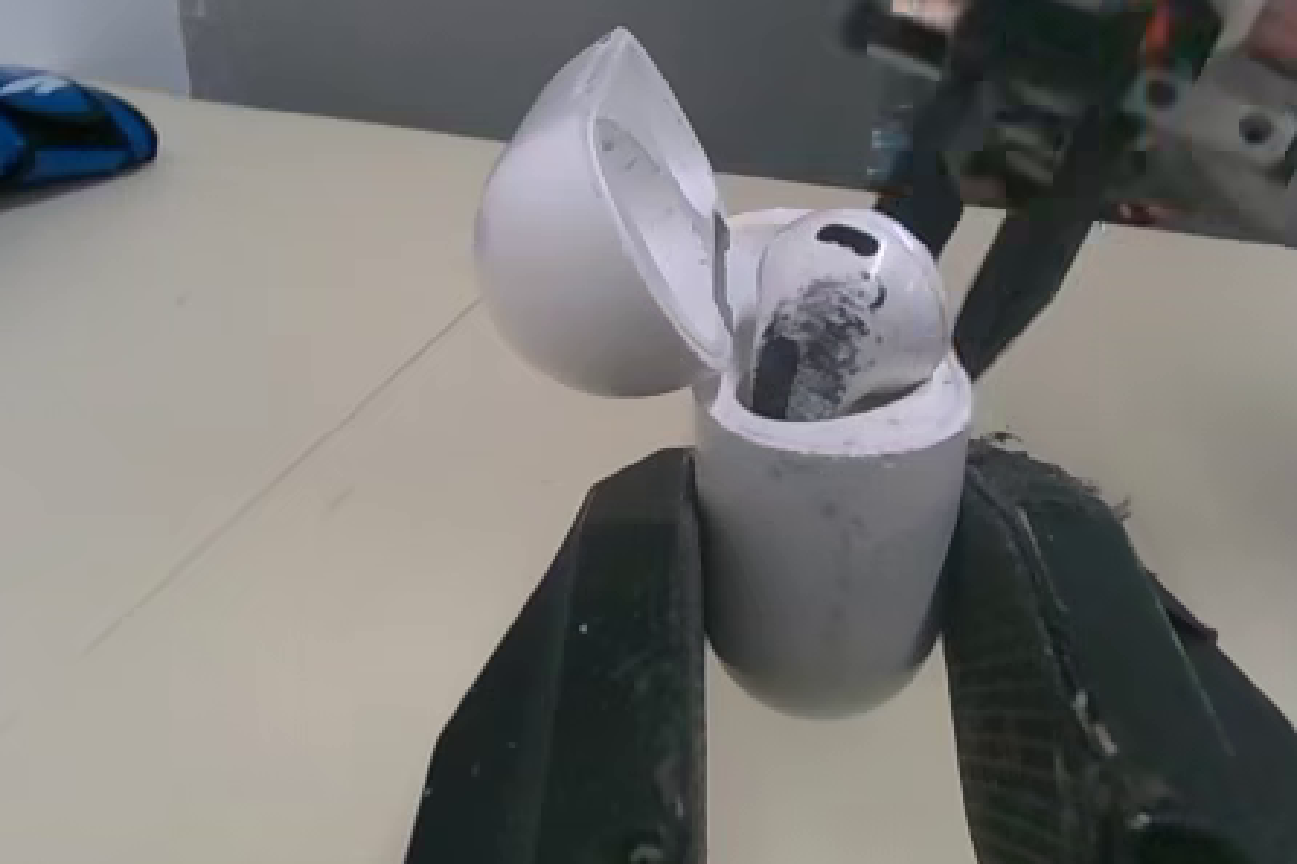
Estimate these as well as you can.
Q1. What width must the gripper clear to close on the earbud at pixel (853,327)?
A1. To fit around the earbud at pixel (853,327), the fingers should spread 0.5 in.

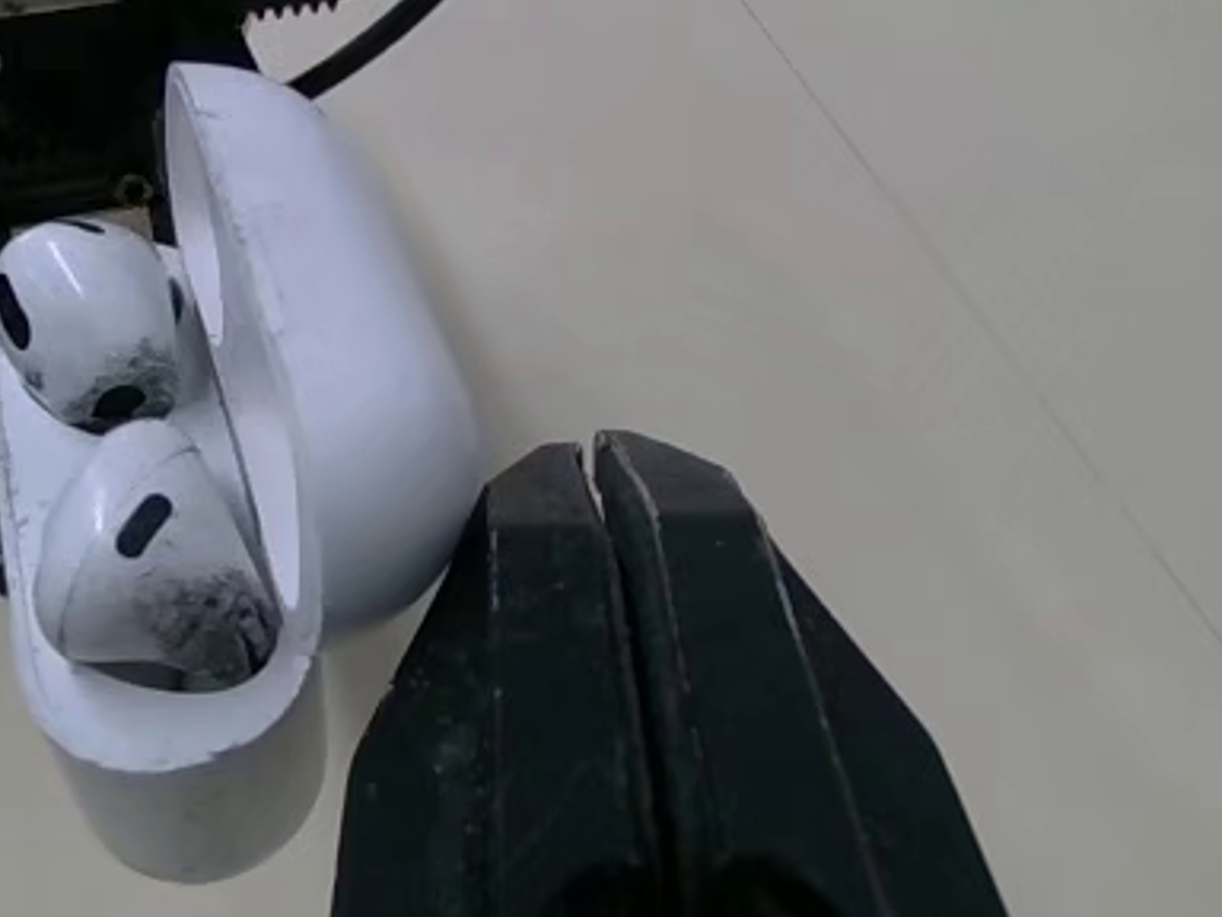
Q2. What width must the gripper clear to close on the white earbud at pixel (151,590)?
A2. To fit around the white earbud at pixel (151,590), the fingers should spread 0.5 in.

